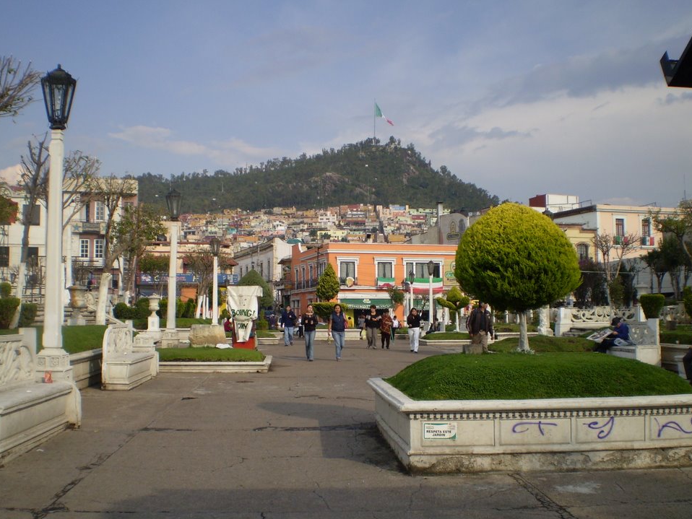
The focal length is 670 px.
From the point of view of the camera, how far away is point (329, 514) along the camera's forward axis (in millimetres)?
5353

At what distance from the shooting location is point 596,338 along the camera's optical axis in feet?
65.3

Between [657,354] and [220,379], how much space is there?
10938 mm

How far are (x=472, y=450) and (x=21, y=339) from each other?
5.42m

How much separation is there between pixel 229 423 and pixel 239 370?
6.68 meters

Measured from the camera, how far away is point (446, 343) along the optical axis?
1184 inches

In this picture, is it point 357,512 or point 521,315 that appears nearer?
point 357,512

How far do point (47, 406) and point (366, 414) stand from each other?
4397 millimetres

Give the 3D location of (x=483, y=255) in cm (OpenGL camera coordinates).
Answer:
(178, 6, -864)

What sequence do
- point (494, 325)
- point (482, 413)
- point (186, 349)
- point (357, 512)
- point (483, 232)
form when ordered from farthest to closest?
point (494, 325)
point (186, 349)
point (483, 232)
point (482, 413)
point (357, 512)

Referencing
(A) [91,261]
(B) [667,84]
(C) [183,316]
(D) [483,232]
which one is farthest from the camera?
(A) [91,261]

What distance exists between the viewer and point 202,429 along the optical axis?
8.92m

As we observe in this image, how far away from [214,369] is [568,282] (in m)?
9.54

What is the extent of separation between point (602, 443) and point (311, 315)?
47.5 ft

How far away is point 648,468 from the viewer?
21.3ft

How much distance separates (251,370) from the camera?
1612 cm

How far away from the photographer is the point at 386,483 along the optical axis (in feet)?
20.3

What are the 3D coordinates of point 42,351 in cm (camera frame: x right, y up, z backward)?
(-400, -122, -890)

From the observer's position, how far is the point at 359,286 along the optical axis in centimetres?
5798

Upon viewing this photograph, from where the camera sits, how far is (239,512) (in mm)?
5408

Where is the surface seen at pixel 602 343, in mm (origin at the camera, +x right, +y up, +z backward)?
(6338, -2074, -16539)

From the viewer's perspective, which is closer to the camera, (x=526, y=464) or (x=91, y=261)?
(x=526, y=464)
